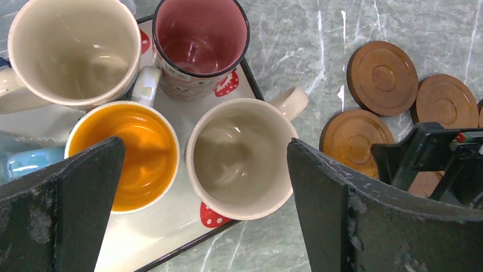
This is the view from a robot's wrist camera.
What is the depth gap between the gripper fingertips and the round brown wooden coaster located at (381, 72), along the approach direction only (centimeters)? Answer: 23 cm
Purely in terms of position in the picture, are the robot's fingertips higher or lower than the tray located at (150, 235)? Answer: Higher
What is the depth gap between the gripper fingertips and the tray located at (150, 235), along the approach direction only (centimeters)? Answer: 2 cm
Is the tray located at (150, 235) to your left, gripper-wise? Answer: Yes
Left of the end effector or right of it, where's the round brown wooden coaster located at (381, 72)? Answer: Right
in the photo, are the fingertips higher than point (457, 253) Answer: Yes
